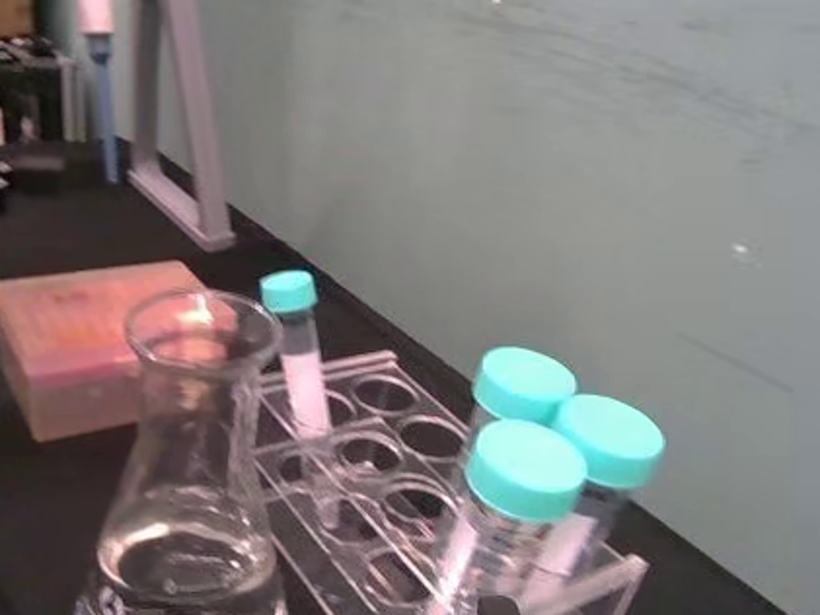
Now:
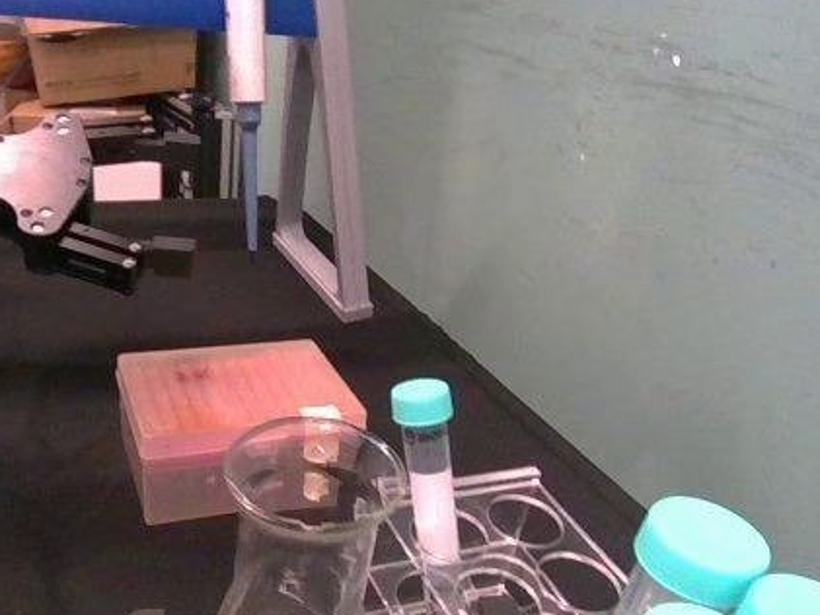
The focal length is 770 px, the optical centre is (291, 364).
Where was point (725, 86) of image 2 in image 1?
[537, 21]
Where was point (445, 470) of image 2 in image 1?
[313, 352]
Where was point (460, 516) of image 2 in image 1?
[330, 395]
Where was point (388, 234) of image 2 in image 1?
[241, 176]
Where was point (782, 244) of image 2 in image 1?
[590, 163]
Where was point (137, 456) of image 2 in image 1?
[21, 375]
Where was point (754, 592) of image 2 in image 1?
[564, 409]
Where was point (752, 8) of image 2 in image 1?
out of view
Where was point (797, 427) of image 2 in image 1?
[610, 324]
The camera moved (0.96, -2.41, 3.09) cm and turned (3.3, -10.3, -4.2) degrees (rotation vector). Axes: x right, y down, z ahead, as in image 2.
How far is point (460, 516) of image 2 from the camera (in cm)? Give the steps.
In image 1: (330, 395)
Lens distortion: small
Without the rotation = (330, 395) rotated by (-3.3, 10.3, 4.2) degrees = (468, 449)
Disparity in y = 449 - 516 = -67 px
Pixels from centre = 449 - 364 = 85 px
Depth = (focal length × move down - pixels from centre × move ahead) / disparity = (770 × (-2.41) - 85 × 3.09) / (-67) = (-1855.7 - 262.65) / (-67) = -2118.35 / (-67) = 31.6 cm
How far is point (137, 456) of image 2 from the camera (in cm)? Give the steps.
In image 1: (21, 375)
Lens distortion: small
Without the rotation = (21, 375) rotated by (-3.3, 10.3, 4.2) degrees = (167, 404)
Disparity in y = 404 - 456 = -52 px
Pixels from centre = 404 - 364 = 40 px
Depth = (focal length × move down - pixels from centre × move ahead) / disparity = (770 × (-2.41) - 40 × 3.09) / (-52) = (-1855.7 - 123.6) / (-52) = -1979.3 / (-52) = 38.1 cm
